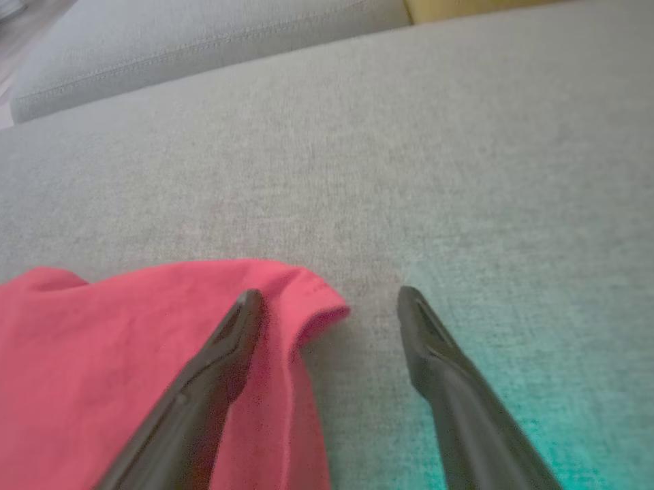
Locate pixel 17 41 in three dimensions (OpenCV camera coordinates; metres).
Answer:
(-1.820, -1.205, 1.944)

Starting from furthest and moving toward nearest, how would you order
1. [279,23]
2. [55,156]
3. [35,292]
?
[279,23] → [55,156] → [35,292]

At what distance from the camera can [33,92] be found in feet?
1.411

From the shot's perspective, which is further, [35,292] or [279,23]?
[279,23]

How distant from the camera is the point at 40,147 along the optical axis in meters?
0.221

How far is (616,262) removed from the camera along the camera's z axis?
0.334ft

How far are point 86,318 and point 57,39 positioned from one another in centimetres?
54.9

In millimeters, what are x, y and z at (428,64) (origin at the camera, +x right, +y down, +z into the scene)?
(56, -100, 193)

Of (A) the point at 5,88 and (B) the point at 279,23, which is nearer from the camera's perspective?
(B) the point at 279,23

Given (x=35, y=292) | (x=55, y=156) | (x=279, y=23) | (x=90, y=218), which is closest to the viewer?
(x=35, y=292)

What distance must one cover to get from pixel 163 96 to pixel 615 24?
283 millimetres

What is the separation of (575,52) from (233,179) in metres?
0.189

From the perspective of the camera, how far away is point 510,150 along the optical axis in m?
0.137

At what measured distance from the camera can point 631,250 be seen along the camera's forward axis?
0.104m

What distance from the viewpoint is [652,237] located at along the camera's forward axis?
0.344ft

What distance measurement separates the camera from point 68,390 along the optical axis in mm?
93

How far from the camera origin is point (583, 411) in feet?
0.263

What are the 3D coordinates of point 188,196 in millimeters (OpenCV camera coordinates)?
(-62, -22, 152)

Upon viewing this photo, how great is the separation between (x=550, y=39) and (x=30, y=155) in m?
0.326

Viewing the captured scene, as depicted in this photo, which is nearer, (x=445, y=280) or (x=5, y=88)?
(x=445, y=280)

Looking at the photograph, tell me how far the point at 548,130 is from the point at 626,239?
0.190ft

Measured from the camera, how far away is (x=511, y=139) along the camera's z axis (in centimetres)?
14.1

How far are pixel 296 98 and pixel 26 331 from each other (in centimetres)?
16.2
